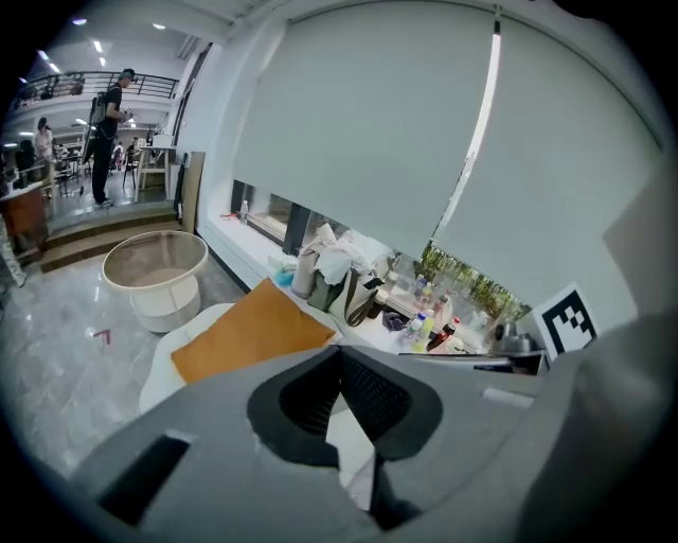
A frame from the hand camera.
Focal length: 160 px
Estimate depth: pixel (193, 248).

Approximately 79 cm.

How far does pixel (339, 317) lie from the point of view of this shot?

Approximately 74 cm.

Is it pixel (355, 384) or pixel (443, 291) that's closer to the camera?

Pixel (355, 384).

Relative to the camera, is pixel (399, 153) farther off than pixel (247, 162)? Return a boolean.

False

